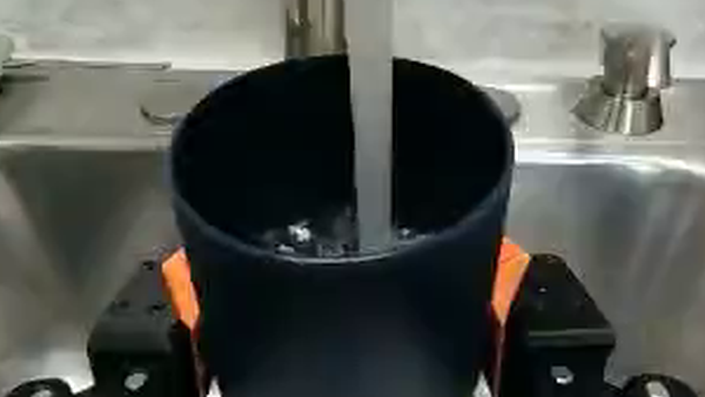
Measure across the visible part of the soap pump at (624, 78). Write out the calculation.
True span ≈ 6.7 cm
Opposite edges: (614, 132), (636, 24)
Span in pixels = √((636 - 614)² + (132 - 24)²) = 110 px
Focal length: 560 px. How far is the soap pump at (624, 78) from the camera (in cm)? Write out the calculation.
Depth = focal length × true span / span in pixels = 560 × 6.7 / 110 = 34.1 cm
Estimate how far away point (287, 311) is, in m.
0.101
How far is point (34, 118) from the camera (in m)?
0.397
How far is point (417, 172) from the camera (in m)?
0.168
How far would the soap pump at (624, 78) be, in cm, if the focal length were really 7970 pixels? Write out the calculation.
Depth = focal length × true span / span in pixels = 7970 × 6.7 / 110 = 485.4 cm
